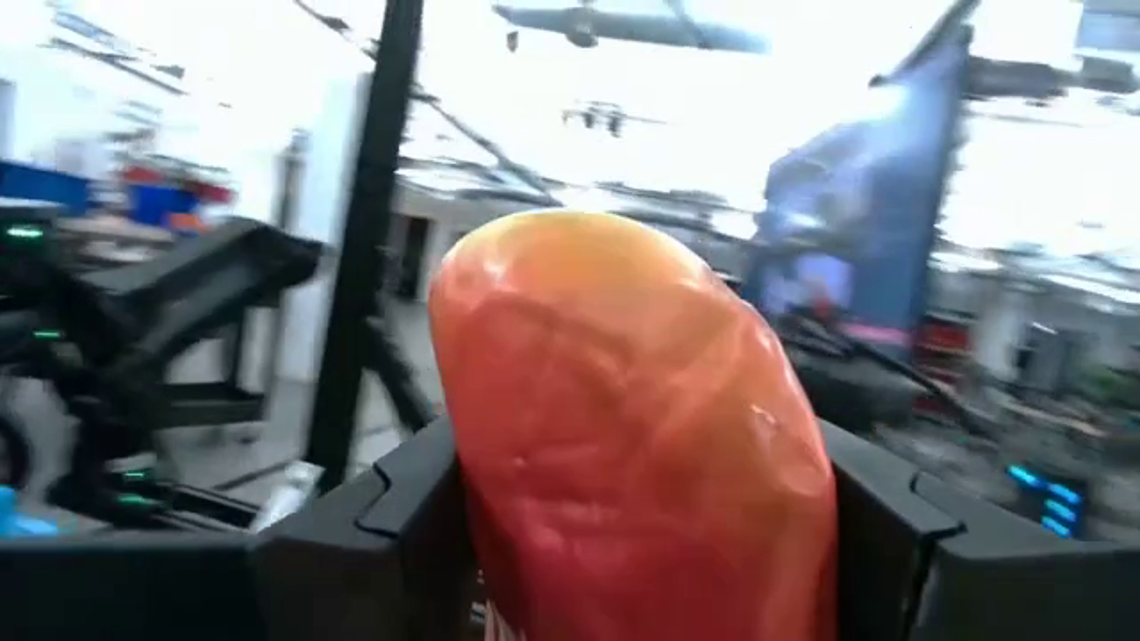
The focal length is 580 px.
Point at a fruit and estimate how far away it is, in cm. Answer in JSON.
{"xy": [624, 428], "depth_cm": 7.3}
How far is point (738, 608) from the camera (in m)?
0.071
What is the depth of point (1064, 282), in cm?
411.9
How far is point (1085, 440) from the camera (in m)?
3.877
